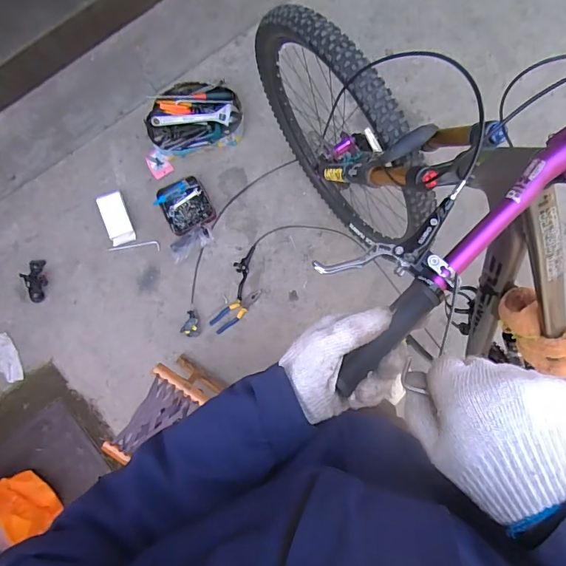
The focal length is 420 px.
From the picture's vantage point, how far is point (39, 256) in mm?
1346

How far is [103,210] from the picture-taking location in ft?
4.40

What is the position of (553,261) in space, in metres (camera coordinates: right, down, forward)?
(0.386, -0.031, 0.604)

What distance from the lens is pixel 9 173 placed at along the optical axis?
4.468ft

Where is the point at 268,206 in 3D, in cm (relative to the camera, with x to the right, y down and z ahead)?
(-4.8, -25.4, 140.5)

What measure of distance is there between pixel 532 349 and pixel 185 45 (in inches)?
55.92

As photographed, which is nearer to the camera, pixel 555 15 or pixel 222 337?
pixel 222 337

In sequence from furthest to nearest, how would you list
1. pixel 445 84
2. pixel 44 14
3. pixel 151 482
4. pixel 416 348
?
1. pixel 445 84
2. pixel 44 14
3. pixel 416 348
4. pixel 151 482

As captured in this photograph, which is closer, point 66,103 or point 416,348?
point 416,348

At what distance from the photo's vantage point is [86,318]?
1348 millimetres

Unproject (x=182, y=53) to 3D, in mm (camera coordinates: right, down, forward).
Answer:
(-346, -793, 1462)

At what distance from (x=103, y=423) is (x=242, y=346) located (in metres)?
0.49

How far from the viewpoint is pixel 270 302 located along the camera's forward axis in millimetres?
1400

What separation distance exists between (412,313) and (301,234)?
102.5 cm

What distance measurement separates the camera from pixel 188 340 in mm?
1350

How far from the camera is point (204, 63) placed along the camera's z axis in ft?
4.75

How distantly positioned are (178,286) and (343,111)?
730 millimetres

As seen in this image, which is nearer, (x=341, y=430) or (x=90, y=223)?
(x=341, y=430)

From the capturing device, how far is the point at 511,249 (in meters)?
0.65

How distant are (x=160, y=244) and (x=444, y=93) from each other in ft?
3.67

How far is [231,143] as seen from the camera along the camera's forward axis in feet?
4.60

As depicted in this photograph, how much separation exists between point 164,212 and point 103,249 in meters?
0.24

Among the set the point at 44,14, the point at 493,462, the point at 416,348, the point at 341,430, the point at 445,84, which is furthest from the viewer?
the point at 445,84
